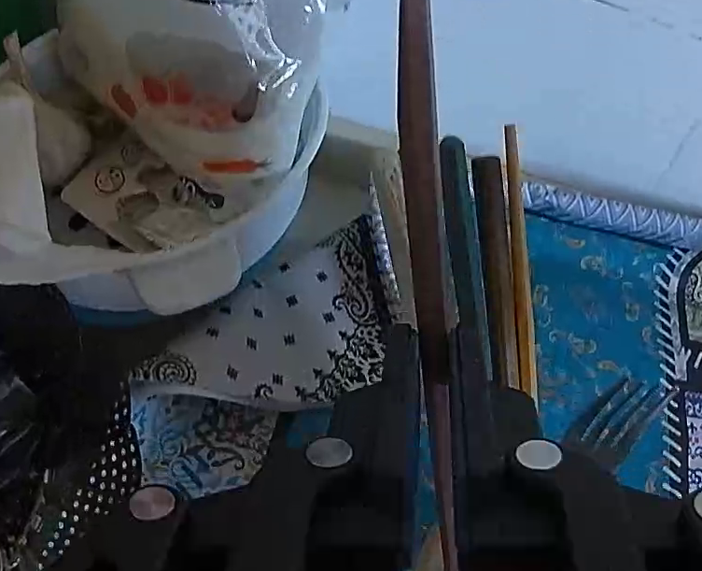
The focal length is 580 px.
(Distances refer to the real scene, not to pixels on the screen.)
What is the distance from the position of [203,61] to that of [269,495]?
0.177 metres

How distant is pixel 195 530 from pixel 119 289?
6.69 inches

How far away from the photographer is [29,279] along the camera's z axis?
0.196 m

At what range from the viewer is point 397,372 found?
0.107 metres

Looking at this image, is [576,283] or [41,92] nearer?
[41,92]

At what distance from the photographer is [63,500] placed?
0.718 feet

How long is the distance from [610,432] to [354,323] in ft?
0.523

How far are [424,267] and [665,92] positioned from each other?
0.796ft

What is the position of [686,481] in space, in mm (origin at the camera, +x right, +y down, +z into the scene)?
(188, 123, 281)

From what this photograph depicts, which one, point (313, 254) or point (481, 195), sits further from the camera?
point (313, 254)

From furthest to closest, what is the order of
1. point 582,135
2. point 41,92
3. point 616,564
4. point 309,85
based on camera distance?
1. point 582,135
2. point 41,92
3. point 309,85
4. point 616,564

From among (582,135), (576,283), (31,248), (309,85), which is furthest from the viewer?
(576,283)

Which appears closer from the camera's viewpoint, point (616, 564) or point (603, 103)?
point (616, 564)

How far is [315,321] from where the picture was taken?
31.3cm

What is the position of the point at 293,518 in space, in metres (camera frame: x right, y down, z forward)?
(-0.008, 0.031, 0.073)

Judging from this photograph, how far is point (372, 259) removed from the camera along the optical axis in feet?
1.131

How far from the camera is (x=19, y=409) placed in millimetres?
215

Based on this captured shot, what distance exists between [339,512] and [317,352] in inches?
8.80

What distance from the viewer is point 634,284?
35.9 cm

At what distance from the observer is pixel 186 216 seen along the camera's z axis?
10.27 inches

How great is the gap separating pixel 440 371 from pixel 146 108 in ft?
0.583

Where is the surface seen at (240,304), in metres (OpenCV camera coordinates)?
(-0.059, 0.011, 0.303)

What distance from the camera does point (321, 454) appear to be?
8.6cm
